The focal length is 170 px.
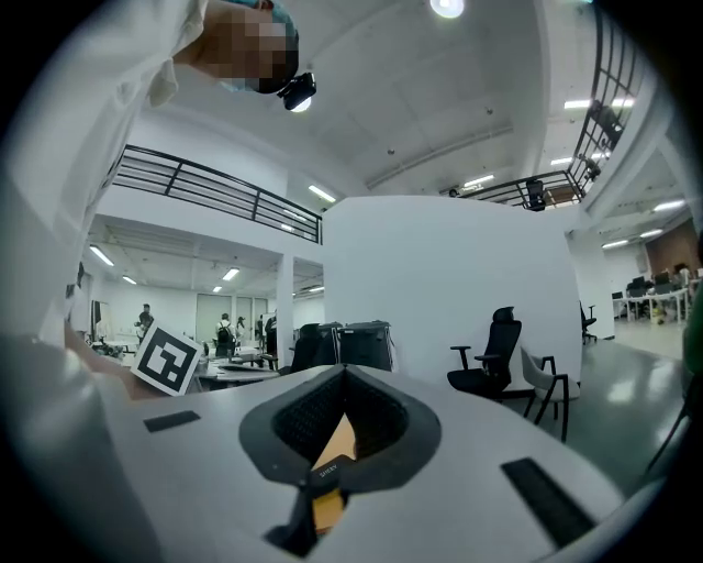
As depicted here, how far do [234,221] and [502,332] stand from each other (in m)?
3.758

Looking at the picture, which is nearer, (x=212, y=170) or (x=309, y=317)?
(x=212, y=170)

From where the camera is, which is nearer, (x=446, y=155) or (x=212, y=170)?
(x=212, y=170)

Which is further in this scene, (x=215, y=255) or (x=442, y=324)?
(x=215, y=255)

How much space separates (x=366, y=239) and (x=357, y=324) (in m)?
1.446

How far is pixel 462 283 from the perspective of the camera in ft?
5.951

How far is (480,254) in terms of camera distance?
5.637 ft

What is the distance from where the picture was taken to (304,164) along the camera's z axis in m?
3.405

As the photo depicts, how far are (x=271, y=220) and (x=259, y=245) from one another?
2.290ft

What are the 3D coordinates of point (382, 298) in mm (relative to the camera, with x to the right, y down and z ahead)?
(476, 244, 2428)

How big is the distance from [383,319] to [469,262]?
1.386 metres

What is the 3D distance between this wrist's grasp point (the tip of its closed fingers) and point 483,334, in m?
2.230

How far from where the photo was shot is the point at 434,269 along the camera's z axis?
2041mm

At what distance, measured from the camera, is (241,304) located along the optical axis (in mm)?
5101

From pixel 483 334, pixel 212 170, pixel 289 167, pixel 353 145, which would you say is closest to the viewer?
pixel 483 334

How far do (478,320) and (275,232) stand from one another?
3.232m

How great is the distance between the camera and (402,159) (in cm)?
448.6

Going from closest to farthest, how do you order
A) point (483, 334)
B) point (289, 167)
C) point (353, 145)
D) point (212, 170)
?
point (483, 334) < point (212, 170) < point (289, 167) < point (353, 145)

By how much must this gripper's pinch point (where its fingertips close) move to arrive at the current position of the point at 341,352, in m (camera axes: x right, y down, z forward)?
(-0.113, 0.831, 1.890)

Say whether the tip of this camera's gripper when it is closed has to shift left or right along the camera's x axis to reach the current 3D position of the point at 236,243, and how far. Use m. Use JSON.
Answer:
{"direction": "left", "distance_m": 1.710}

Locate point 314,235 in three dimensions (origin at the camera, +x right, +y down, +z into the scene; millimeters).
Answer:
(-793, -1020, 3557)

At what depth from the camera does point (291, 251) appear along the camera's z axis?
9.269ft

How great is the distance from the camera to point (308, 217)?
366.1 centimetres

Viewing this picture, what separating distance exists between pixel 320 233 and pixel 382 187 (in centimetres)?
357.1

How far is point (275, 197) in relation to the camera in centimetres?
283.7

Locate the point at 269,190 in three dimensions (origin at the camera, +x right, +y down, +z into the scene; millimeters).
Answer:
(-1614, -1821, 2889)

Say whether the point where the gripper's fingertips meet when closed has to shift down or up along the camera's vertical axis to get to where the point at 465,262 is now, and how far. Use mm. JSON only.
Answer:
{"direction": "up", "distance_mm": 299}
